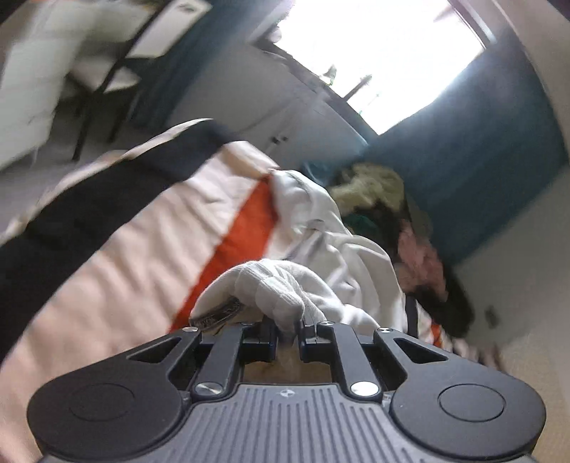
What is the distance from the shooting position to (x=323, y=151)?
5.630 ft

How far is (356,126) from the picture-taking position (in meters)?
1.72

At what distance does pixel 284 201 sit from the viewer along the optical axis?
2.037ft

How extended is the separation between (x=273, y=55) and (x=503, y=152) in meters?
1.86

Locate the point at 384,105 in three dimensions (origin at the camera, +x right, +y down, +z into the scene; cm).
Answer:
(68.3, -102.4, 163.0)

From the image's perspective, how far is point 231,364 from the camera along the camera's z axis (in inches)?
2.82

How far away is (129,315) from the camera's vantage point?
0.24 m

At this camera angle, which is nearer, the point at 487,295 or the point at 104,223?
the point at 104,223

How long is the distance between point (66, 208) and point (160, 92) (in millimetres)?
1646

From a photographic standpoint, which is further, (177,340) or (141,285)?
(141,285)

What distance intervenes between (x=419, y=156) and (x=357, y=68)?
0.76 metres

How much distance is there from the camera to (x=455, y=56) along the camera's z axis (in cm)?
130.2

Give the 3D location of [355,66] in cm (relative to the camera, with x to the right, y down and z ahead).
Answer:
(46.1, -128.1, 151.3)

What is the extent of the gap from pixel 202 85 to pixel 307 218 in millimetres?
1519

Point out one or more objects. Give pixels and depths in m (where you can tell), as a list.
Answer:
- striped bedspread [143, 249]: 0.305 m
- blue curtain [481, 160]: 1.558 m
- white garment [314, 242]

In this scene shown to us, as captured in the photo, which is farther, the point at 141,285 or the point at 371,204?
the point at 371,204

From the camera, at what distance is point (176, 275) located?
0.33 metres

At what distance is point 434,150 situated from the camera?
1565 millimetres
